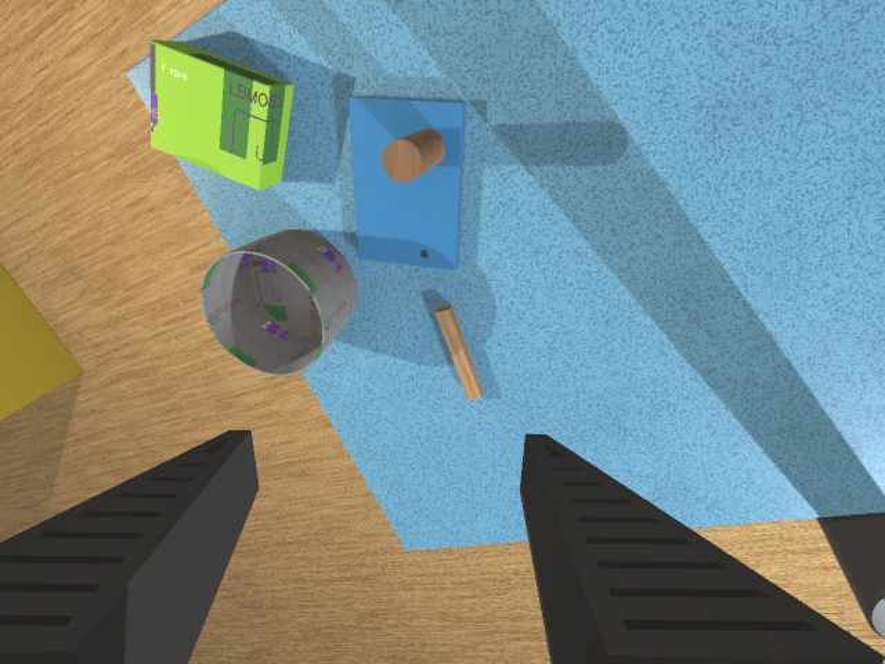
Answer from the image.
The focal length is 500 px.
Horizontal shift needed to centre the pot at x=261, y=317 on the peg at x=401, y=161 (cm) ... 16.3
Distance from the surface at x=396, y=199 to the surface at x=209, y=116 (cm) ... 14.1
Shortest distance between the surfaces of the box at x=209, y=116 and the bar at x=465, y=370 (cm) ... 15.9
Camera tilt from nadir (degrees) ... 32
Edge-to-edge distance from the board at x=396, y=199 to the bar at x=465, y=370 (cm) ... 3.3
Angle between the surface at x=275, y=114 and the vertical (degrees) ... 0
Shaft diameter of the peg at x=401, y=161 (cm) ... 2.5
